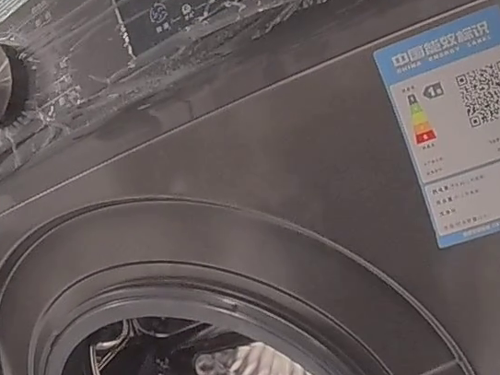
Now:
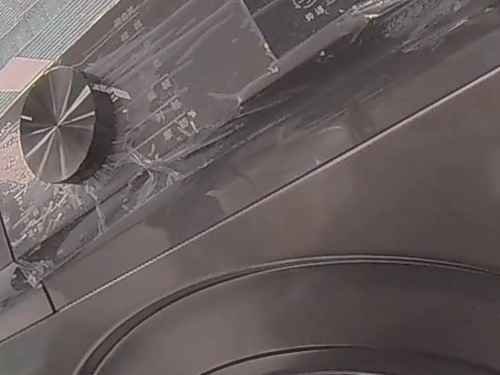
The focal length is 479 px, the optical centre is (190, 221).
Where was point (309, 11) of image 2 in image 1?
[160, 25]
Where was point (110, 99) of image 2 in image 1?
[26, 67]
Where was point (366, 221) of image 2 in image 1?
[192, 175]
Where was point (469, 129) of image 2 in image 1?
[262, 119]
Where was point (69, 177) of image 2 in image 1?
out of view
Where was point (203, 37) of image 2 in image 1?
[90, 33]
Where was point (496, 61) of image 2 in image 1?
[286, 74]
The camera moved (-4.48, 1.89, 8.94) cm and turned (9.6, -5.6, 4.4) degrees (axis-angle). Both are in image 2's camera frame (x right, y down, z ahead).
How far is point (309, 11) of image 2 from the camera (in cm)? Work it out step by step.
Match in image 1: (160, 25)
Lens distortion: too large to triangulate
Estimated depth ≈ 17.5 cm
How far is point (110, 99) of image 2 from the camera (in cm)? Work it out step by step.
Match in image 1: (26, 67)
Lens distortion: too large to triangulate
Estimated depth ≈ 22.9 cm
